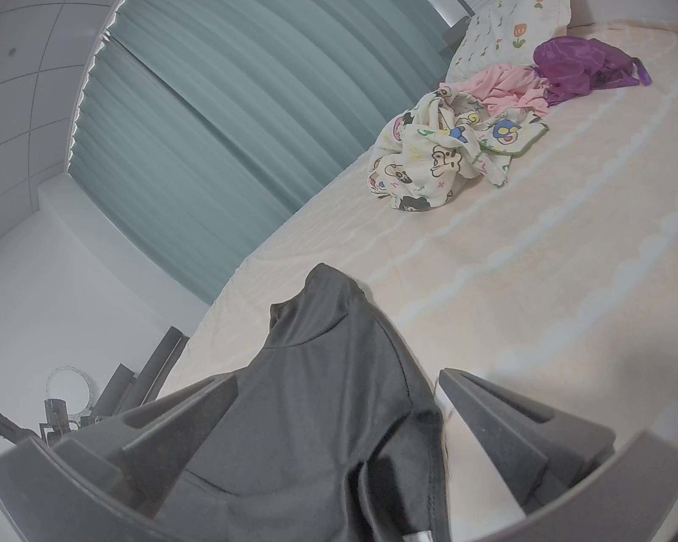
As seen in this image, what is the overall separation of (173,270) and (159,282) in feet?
0.778

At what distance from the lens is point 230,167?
1433 mm

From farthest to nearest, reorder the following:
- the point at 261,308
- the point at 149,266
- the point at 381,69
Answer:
the point at 149,266, the point at 381,69, the point at 261,308

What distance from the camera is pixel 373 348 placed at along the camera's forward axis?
175mm

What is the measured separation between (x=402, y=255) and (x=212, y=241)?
2.047 meters

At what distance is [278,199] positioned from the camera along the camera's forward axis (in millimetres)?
1567

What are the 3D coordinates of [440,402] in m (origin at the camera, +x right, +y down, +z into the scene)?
(0.062, 0.080, 0.117)

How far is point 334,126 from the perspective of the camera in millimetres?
1249

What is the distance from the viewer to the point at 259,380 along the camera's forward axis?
10.34 inches

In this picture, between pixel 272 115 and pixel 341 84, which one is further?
pixel 272 115

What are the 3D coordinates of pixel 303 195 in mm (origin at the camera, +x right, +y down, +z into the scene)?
(-254, -547, 1538)

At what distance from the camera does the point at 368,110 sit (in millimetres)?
1176

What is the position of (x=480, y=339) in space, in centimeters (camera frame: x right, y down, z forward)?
(9.1, 4.4, 12.4)

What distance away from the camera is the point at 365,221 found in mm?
392

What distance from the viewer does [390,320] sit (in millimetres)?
193

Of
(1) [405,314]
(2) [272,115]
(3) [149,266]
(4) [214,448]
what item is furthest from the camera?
(3) [149,266]

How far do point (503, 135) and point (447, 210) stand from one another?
136mm

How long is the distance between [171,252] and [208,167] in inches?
42.35

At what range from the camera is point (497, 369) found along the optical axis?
0.105 meters

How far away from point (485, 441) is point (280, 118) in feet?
5.344

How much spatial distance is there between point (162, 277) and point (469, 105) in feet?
9.596

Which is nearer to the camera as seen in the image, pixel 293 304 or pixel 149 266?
pixel 293 304

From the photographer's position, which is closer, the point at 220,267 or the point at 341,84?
the point at 341,84
